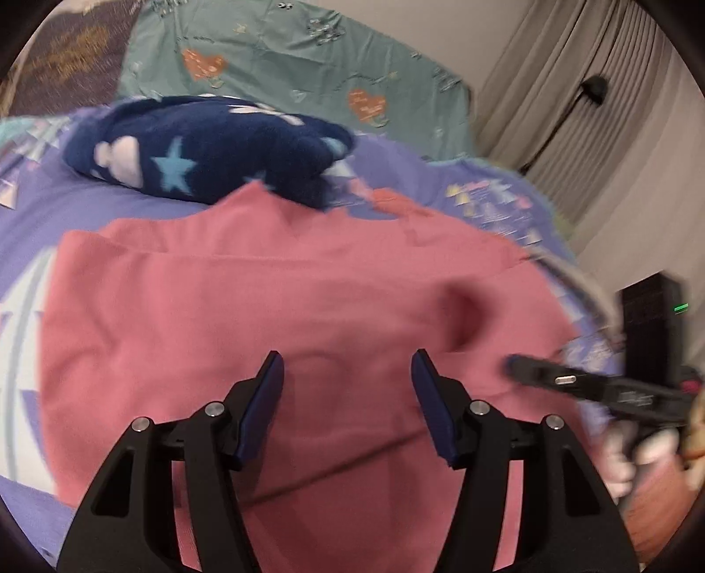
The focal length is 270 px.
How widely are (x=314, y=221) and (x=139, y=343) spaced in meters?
0.163

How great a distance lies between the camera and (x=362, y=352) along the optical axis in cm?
15.6

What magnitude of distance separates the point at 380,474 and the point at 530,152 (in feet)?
4.934

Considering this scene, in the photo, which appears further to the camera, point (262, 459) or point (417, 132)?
point (417, 132)

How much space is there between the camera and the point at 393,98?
2.765ft

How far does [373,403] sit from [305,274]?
92 mm

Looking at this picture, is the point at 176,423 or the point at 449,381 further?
the point at 449,381

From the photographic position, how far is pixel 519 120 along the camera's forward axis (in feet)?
3.328

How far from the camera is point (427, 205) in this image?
1.991 ft

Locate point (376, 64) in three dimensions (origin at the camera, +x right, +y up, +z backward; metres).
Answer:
(0.100, 0.822, -0.749)

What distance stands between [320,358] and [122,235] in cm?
14.9

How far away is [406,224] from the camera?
0.298m

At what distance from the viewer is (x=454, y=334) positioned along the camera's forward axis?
19.7 centimetres

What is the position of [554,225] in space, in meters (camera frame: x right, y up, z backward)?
(0.767, 0.231, -0.782)

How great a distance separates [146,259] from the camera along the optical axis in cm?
13.1

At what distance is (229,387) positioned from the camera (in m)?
0.109

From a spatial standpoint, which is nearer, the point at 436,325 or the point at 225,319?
the point at 225,319

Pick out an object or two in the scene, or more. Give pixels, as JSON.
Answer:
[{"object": "bed", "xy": [31, 199]}]
